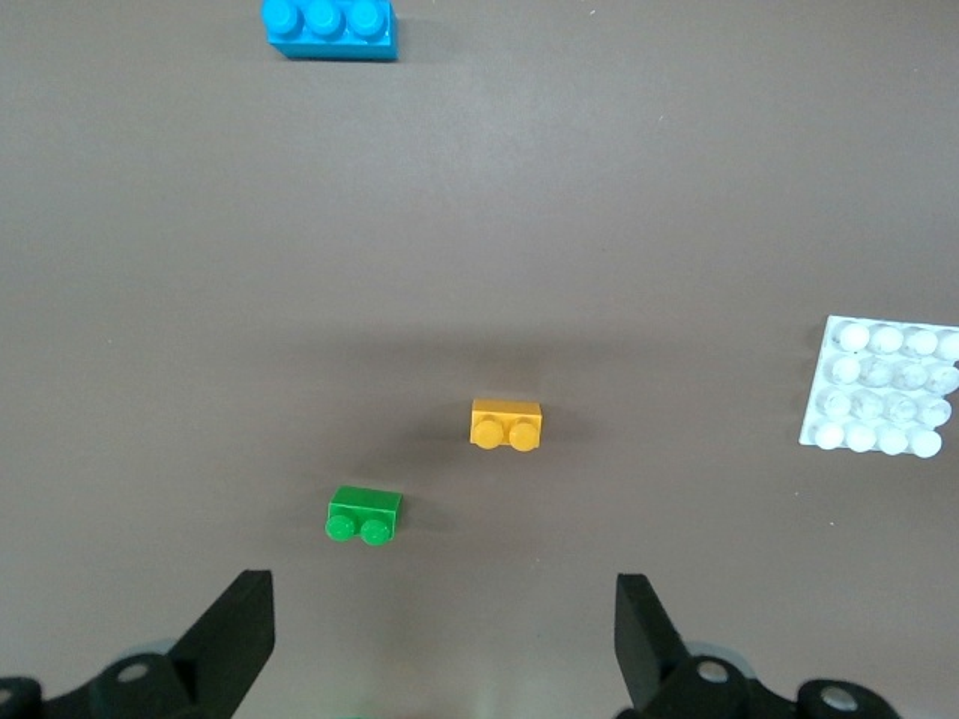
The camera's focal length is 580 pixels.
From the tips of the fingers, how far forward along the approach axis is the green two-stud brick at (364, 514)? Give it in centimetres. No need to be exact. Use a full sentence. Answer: Projected onto the approach axis, the distance from the fingertips to the green two-stud brick at (364, 514) comes to 36 centimetres.
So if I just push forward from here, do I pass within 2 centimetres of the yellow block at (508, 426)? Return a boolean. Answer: False
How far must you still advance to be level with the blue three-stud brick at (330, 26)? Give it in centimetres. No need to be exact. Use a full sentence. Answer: For the fingertips to be even with the blue three-stud brick at (330, 26), the arm must advance 29 centimetres.
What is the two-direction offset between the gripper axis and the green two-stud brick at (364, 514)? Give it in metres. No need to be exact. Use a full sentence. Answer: To center the green two-stud brick at (364, 514) on the tool axis, the gripper moves 0.10 metres to the left and 0.11 metres down.
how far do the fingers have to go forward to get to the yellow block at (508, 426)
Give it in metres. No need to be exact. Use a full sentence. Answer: The yellow block at (508, 426) lies ahead of the gripper tips, along the gripper axis, by 0.35 metres.
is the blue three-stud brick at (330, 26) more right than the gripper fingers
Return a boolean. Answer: False
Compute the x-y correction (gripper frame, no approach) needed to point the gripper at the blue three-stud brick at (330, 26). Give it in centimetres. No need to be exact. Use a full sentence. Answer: In the end effector's frame, pointing the fingers straight at the blue three-stud brick at (330, 26) calls for a shift of 10 centimetres to the left and 29 centimetres up.
